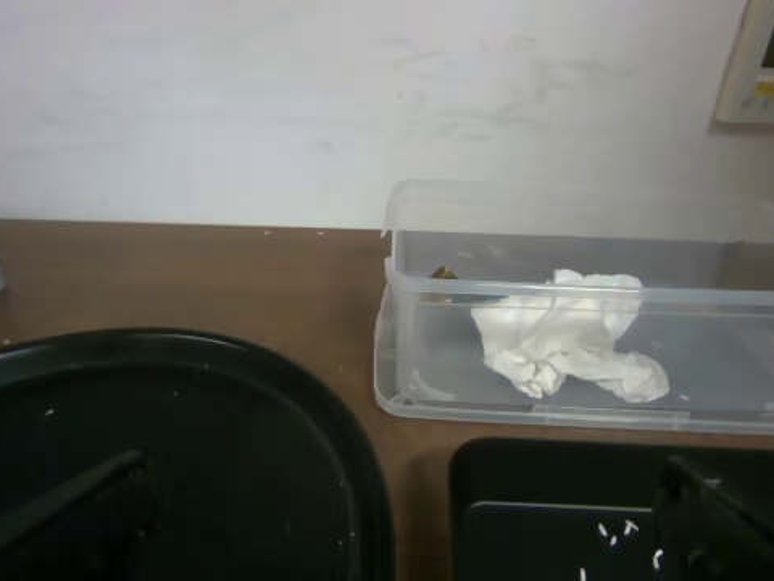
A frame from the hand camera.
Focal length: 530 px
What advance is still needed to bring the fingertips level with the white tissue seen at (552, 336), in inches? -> Close to 8.8 inches.
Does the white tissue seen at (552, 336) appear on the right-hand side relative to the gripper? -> yep
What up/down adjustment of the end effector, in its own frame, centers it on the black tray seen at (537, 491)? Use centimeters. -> The TCP, moving up or down in gripper coordinates to center on the black tray seen at (537, 491), needs to go 14.8 centimeters down.
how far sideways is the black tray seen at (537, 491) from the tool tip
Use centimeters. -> 7.3 centimeters to the right, roughly.
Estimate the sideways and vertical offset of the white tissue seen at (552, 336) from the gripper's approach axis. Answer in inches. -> Shift 3.8 inches to the right and 3.8 inches down.
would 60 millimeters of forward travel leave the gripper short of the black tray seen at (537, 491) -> yep
